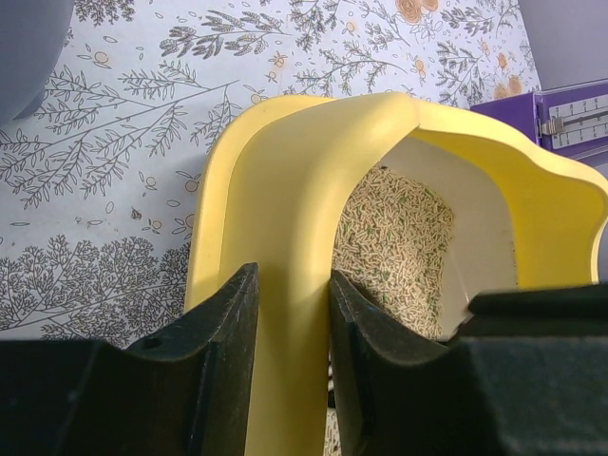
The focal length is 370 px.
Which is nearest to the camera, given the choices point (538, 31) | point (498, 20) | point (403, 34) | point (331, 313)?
point (331, 313)

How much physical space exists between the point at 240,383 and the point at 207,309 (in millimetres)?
21

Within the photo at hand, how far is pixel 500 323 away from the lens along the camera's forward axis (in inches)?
5.94

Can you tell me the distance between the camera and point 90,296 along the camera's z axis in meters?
0.218

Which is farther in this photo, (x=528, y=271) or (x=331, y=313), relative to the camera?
(x=528, y=271)

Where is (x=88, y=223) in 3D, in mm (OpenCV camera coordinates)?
(-124, -5, 221)

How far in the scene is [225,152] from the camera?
0.176 m

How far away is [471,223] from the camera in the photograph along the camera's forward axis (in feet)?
1.133

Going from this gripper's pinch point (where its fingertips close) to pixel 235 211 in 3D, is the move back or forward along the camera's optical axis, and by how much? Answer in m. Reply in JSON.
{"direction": "forward", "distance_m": 0.022}

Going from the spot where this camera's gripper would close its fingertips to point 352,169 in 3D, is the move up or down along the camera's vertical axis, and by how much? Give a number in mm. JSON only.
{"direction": "up", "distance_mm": 40}

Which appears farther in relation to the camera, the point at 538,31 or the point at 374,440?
the point at 538,31

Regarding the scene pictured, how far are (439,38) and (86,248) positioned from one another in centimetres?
41.5

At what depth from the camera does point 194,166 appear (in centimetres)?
25.8

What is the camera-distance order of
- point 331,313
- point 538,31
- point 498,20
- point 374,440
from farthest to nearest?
point 538,31 → point 498,20 → point 331,313 → point 374,440

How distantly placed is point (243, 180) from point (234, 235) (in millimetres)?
25

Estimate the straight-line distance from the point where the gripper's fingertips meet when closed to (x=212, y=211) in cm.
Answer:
5.2

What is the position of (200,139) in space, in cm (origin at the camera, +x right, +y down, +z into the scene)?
(-6.7, -6.5, 26.2)

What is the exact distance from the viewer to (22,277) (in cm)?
20.2

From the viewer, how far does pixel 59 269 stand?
0.211 m

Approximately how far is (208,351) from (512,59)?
585mm

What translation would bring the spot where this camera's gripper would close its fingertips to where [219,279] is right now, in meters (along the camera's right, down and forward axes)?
(-0.034, 0.004, 0.023)

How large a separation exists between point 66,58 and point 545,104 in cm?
41.9

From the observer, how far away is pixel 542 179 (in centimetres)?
24.5

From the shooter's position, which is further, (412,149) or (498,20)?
(498,20)

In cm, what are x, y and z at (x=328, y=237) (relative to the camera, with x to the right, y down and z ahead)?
(1.1, 0.2, 13.4)

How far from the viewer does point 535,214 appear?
29.0 centimetres

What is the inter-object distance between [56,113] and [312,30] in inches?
8.45
